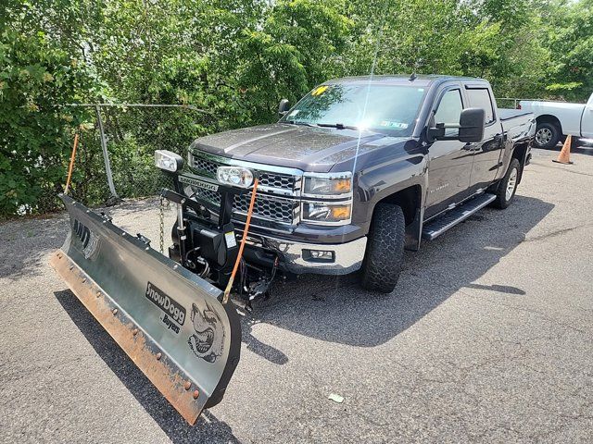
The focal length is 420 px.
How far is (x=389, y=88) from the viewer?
4.58 m

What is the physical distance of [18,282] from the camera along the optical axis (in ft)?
13.0

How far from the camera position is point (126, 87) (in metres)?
7.18

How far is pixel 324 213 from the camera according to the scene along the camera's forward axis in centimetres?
316

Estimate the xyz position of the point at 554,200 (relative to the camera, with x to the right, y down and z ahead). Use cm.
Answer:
(473, -40, 767)

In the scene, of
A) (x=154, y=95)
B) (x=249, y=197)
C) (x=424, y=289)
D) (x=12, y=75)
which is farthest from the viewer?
(x=154, y=95)

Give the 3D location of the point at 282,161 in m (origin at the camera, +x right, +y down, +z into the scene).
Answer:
(-0.11, -0.46, 3.20)

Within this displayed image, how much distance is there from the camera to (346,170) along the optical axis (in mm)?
3148

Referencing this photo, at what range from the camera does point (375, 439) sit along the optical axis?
228 centimetres

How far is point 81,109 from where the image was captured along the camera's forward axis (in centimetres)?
589

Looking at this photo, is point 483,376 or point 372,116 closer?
point 483,376

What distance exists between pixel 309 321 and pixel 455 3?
583 inches

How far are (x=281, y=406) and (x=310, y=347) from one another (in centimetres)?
64

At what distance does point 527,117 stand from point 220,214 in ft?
20.5

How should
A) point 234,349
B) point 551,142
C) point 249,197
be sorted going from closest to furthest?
point 234,349 → point 249,197 → point 551,142

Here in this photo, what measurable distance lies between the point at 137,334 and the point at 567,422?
8.70 feet

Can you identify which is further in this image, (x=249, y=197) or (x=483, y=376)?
(x=249, y=197)

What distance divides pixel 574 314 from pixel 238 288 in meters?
2.96

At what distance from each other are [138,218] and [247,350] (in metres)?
3.62

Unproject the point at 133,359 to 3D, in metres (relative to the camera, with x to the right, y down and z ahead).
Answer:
(-1.00, 0.85, 2.58)

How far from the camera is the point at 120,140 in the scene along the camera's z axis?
282 inches

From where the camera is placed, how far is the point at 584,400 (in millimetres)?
2629

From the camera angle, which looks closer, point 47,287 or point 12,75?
point 47,287
